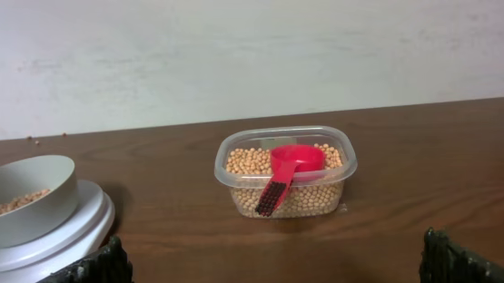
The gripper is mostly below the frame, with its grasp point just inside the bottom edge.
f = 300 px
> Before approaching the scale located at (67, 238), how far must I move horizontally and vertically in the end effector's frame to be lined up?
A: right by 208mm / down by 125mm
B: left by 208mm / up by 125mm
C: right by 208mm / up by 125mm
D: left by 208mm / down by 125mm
D
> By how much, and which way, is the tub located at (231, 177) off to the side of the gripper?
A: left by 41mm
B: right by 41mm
A
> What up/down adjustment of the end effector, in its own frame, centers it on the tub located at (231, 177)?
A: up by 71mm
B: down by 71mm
B
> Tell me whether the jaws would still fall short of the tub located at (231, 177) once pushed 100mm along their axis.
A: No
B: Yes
B
